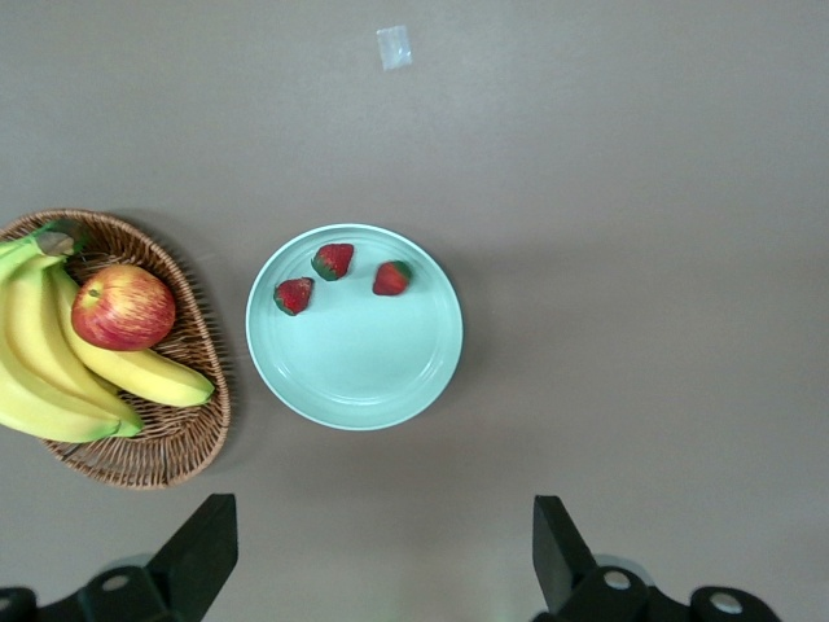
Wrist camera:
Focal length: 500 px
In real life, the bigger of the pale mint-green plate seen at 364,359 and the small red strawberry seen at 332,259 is the pale mint-green plate.
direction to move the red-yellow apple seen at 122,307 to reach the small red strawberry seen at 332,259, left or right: right
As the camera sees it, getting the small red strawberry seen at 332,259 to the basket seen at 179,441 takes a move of 170 mm left, 176 mm down and 76 mm forward.
